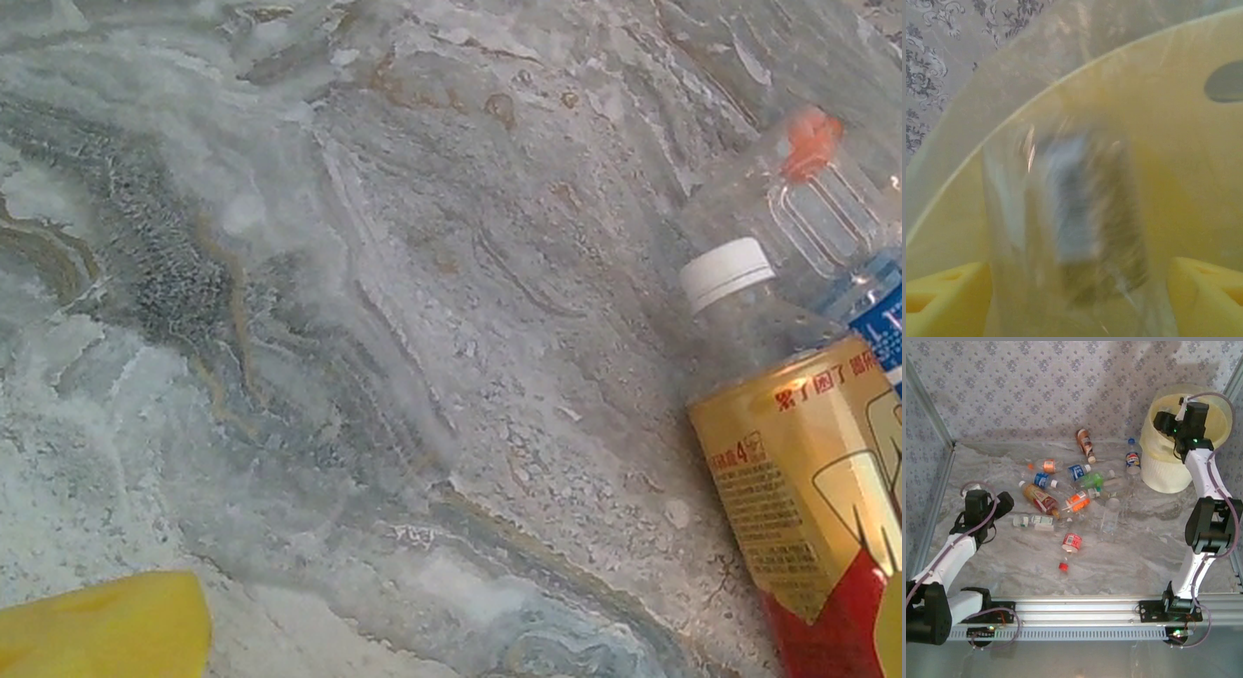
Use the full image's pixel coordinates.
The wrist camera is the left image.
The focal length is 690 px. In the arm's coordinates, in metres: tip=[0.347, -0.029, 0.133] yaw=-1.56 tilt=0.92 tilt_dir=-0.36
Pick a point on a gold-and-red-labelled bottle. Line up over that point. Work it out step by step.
Gold-and-red-labelled bottle: at (820, 510)
Going straight down, the gripper lands at: (359, 623)
Gap right in the image ≈ 0.123 m
Gap up in the image ≈ 0.031 m
Image right, in the arm's axes = (cos(yaw), sin(yaw)) = (cos(-1.56), sin(-1.56)) = (0.011, -1.000)
Image up, in the arm's axes = (-sin(yaw), cos(yaw)) = (1.000, 0.011)
Move = gap right * image right + gap up * image up = 0.123 * (0.011, -1.000) + 0.031 * (1.000, 0.011) = (0.032, -0.123) m
New position = tip + move = (0.347, -0.029) + (0.032, -0.123) = (0.379, -0.152) m
Length of the move = sqrt(0.032^2 + (-0.123)^2) = 0.127 m
Lined up already (within 0.02 m)? 0.127 >= 0.02, so no
